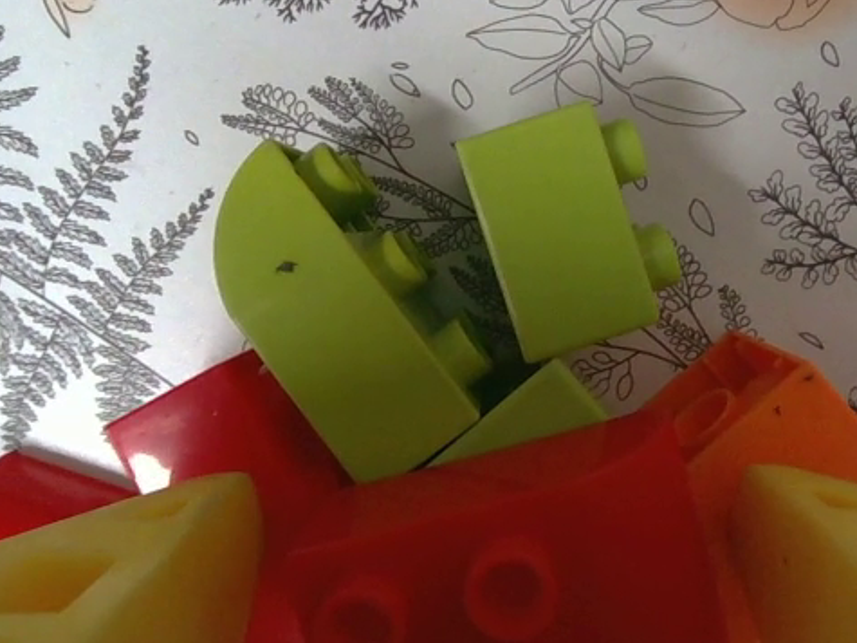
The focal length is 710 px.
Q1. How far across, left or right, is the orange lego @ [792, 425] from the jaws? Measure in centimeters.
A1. 3.9 to the right

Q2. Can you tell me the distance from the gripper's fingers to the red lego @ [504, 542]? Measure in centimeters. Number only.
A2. 2.0

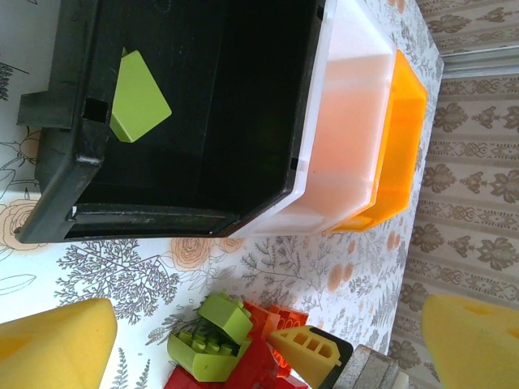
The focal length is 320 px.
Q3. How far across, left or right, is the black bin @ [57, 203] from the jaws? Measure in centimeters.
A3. 7.6 to the left

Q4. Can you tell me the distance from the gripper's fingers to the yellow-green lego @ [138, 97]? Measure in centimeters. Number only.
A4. 13.4

